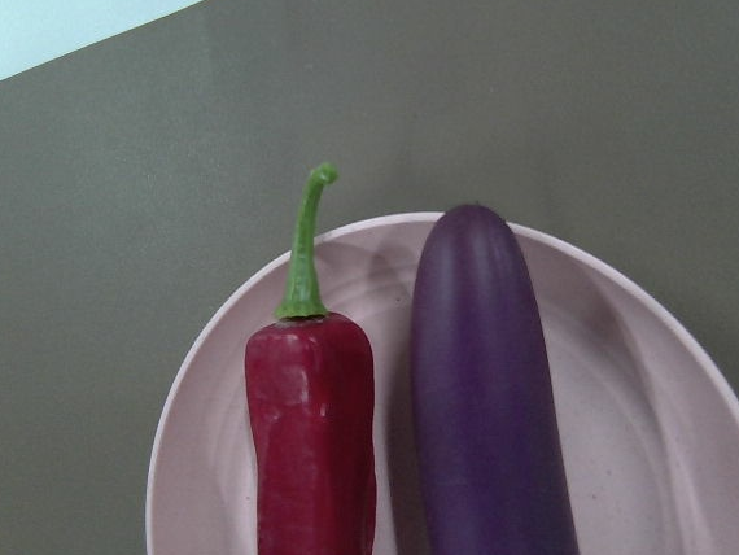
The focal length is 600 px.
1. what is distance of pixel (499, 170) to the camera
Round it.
I'd say 0.22 meters.
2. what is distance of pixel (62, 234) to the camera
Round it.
I'd say 0.29 meters.
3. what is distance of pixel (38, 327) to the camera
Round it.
I'd say 0.29 meters.
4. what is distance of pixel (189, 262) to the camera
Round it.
I'd say 0.26 meters.
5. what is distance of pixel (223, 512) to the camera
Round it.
I'd say 0.23 meters.
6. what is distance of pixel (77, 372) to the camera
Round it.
I'd say 0.28 meters.
